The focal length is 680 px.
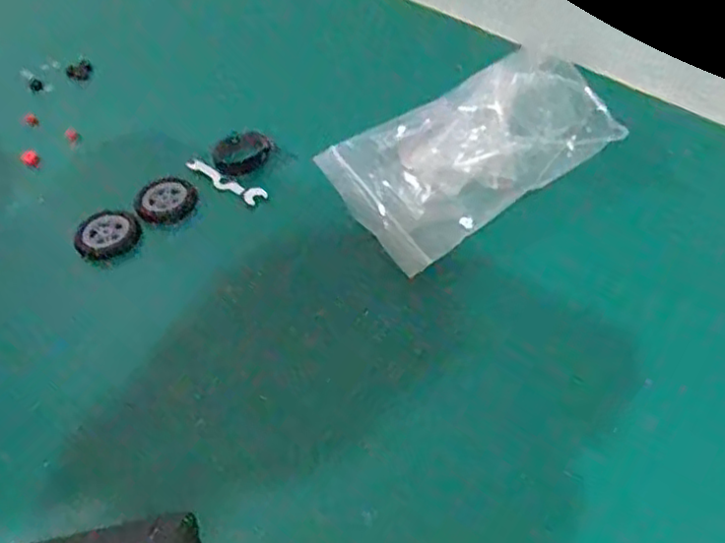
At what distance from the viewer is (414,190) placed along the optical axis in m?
0.385

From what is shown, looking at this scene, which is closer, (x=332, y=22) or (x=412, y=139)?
(x=412, y=139)

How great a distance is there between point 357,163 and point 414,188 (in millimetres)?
54

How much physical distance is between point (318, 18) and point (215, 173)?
1.333 feet

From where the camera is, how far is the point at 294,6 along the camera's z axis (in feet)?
2.504

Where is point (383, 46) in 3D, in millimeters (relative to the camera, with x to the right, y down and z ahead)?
(25, -262, 798)

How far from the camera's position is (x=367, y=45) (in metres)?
0.797

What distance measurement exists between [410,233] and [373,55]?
0.477 metres

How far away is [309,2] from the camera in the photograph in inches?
30.07

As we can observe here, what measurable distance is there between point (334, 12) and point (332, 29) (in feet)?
0.060

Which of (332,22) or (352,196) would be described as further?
(332,22)

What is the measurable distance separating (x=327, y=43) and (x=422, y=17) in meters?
0.113

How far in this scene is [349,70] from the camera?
2.648 feet

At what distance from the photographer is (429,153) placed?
409mm

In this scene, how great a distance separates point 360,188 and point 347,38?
1.442ft

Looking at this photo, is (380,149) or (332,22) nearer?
(380,149)

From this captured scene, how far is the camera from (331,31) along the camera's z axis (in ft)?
2.581

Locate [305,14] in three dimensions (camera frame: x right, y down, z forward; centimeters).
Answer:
(-6.4, -29.0, 77.0)

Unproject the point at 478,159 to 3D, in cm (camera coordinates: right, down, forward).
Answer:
(6.9, -6.7, 40.8)

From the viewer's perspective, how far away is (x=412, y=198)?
0.384m

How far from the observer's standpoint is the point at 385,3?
0.779 meters
